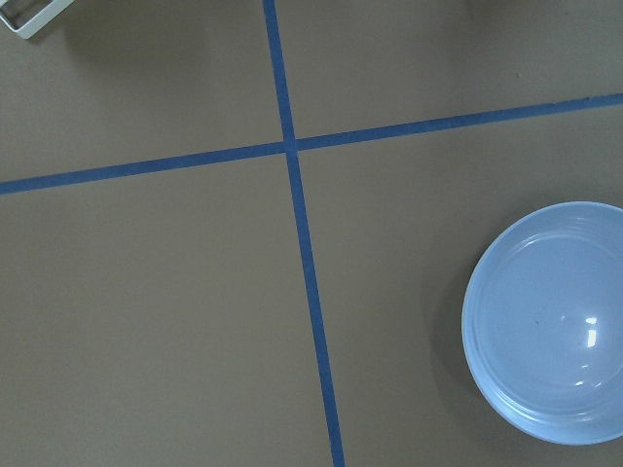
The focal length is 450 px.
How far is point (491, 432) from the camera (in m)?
0.402
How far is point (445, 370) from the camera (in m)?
0.398
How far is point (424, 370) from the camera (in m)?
0.396
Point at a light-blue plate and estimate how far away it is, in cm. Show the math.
Location: (550, 321)
Opposite edges: (542, 208), (542, 439)
Apparent size = 439 - 208 = 231 px
True size ≈ 19.4 cm
Depth = focal length * true size / apparent size = 450 * 19.4 / 231 = 37.8 cm
